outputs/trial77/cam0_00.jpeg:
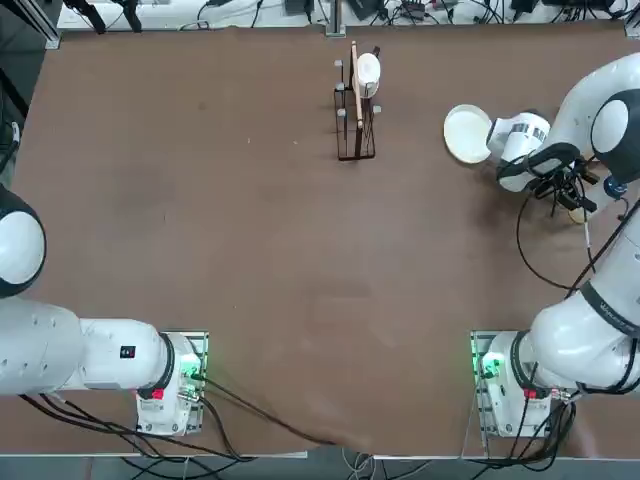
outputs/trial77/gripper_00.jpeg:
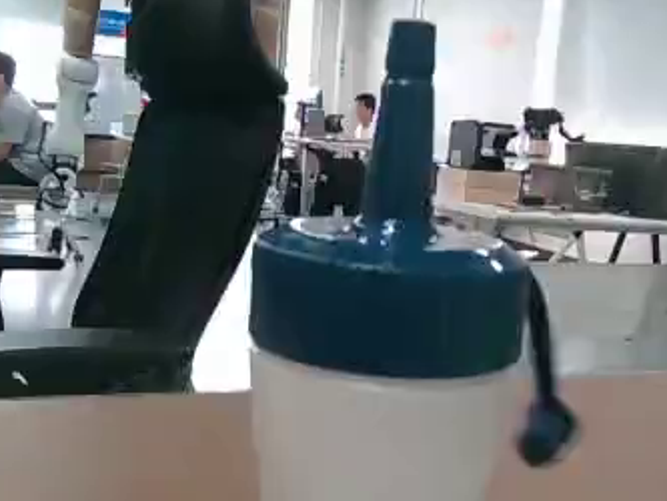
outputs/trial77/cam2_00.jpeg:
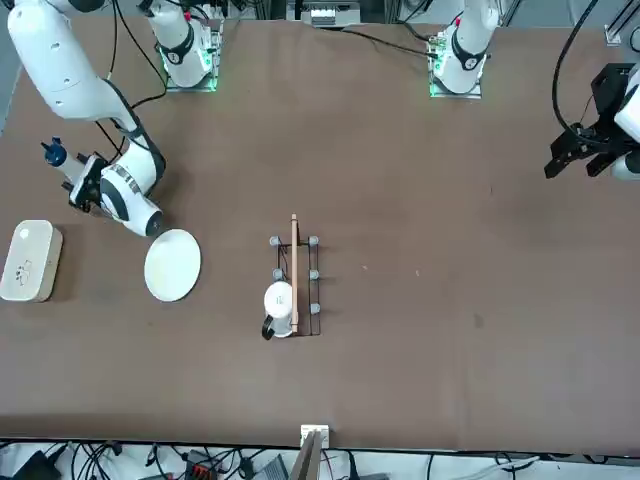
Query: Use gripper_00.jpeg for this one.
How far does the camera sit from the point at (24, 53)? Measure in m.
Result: 6.62 m
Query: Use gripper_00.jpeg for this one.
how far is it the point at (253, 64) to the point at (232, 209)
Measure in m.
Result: 0.19 m
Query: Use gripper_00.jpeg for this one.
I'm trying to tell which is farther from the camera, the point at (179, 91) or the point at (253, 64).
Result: the point at (179, 91)
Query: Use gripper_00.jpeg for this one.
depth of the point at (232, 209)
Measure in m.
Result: 1.09 m
